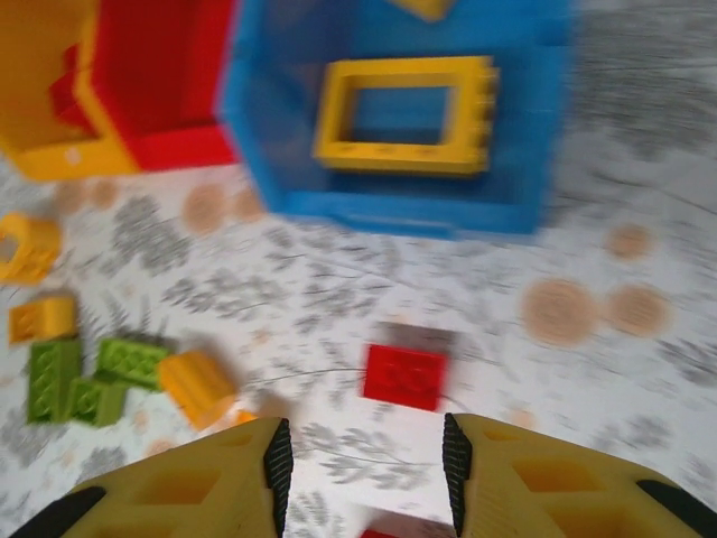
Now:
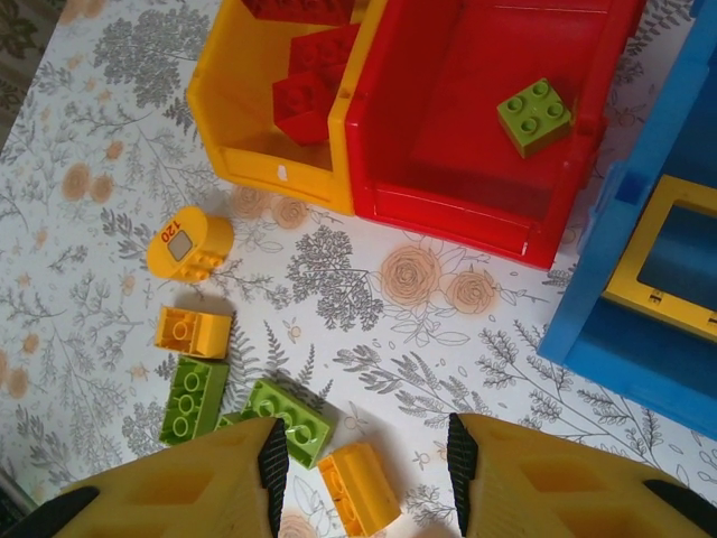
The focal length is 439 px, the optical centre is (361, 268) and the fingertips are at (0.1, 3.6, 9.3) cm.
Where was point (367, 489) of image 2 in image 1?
[194, 381]
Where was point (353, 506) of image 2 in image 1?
[183, 395]
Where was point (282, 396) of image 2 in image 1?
[127, 345]
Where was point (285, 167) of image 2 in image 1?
[74, 150]
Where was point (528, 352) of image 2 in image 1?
[300, 233]
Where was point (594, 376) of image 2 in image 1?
[303, 212]
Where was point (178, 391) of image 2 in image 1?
[35, 376]
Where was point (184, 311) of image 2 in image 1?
[27, 305]
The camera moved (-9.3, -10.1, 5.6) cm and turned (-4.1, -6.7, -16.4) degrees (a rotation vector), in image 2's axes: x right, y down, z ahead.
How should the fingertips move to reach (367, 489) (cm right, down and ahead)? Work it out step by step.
Match in image 1: (194, 381)
Lens distortion: small
Without the rotation = (194, 381) rotated by (4.1, 6.7, 16.4) degrees = (232, 303)
Shift in y = 303 - 489 = -186 px
Pixels from centre = 303 - 268 = 35 px
Depth = (focal length × move down - pixels from centre × move ahead) / shift = (439 × (-10.1) - 35 × 5.6) / (-186) = (-4433.9 - 196) / (-186) = -4629.9 / (-186) = 24.9 cm
Right of the camera = (x - centre x) × depth / focal length = (367 - 361) × 24.9 / 439 = 0.3 cm
Down from the camera = (y - centre y) × depth / focal length = (489 - 268) × 24.9 / 439 = 12.5 cm
Offset = (right, down, depth) - fingertips = (0.3, 12.5, 24.9) - (0.1, 3.6, 9.3) = (0.2, 8.9, 15.6) cm
If I closed now, would that point be between the fingertips? no
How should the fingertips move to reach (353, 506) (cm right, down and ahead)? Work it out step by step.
Match in image 1: (183, 395)
Lens distortion: small
Without the rotation = (183, 395) rotated by (4.1, 6.7, 16.4) degrees = (219, 312)
Shift in y = 312 - 506 = -194 px
Pixels from centre = 312 - 268 = 44 px
Depth = (focal length × move down - pixels from centre × move ahead) / shift = (439 × (-10.1) - 44 × 5.6) / (-194) = (-4433.9 - 246.4) / (-194) = -4680.3 / (-194) = 24.1 cm
Right of the camera = (x - centre x) × depth / focal length = (353 - 361) × 24.1 / 439 = -0.4 cm
Down from the camera = (y - centre y) × depth / focal length = (506 - 268) × 24.1 / 439 = 13.1 cm
Offset = (right, down, depth) - fingertips = (-0.4, 13.1, 24.1) - (0.1, 3.6, 9.3) = (-0.5, 9.5, 14.8) cm
If I closed now, would that point be between the fingertips? no
